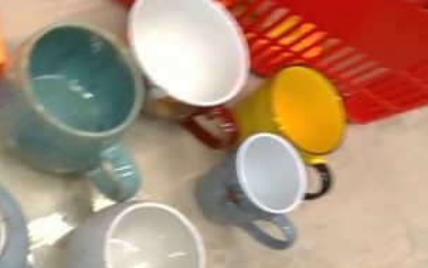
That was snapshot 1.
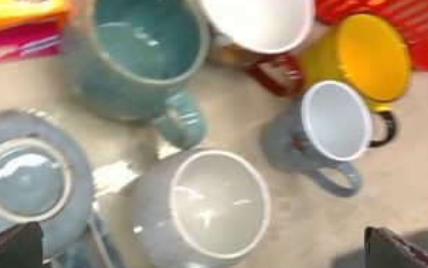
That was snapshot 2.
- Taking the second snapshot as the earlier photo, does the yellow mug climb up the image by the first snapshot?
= no
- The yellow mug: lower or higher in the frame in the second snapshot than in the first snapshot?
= higher
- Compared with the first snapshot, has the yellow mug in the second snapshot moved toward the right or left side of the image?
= right
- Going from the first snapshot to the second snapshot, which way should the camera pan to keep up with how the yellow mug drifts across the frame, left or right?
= right
